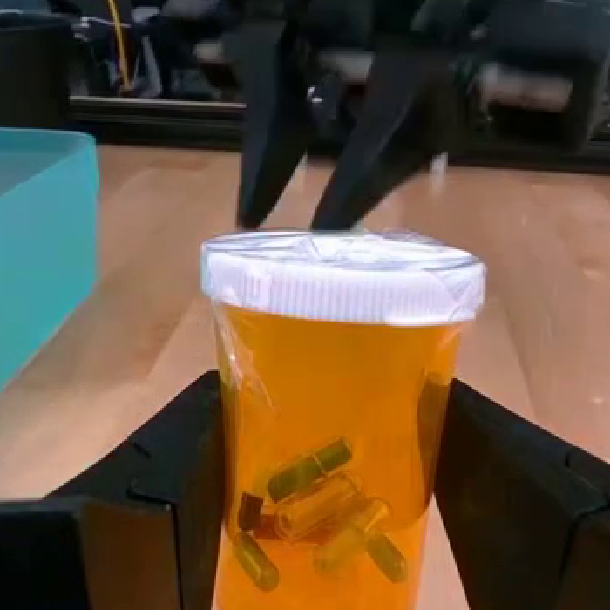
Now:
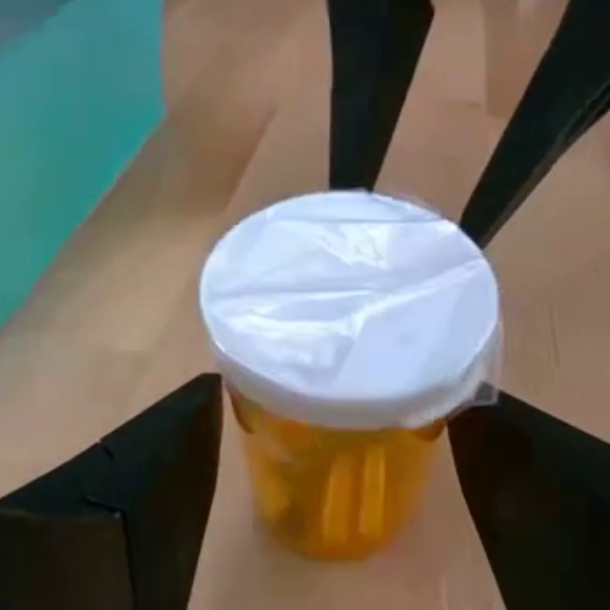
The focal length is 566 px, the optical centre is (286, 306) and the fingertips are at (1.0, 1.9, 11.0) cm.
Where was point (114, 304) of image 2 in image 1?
[22, 477]
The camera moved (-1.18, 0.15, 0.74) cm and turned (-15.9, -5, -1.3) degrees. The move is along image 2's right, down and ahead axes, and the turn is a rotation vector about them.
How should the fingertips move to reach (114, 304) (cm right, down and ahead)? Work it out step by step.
Same point in image 1: (22, 477)
Lens distortion: small, but the point shifts too little to triangulate reliably
Depth ≈ 18.5 cm
Right of the camera = (x − centre x) × depth ÷ focal length = (114 − 286) × 18.5 ÷ 566 = -5.6 cm
Down from the camera = (y − centre y) × depth ÷ focal length = (304 − 306) × 18.5 ÷ 566 = -0.1 cm
Offset = (right, down, depth) − fingertips = (-5.6, -0.1, 18.5) − (1.0, 1.9, 11.0) = (-6.6, -2.0, 7.5) cm
Between the fingers? no
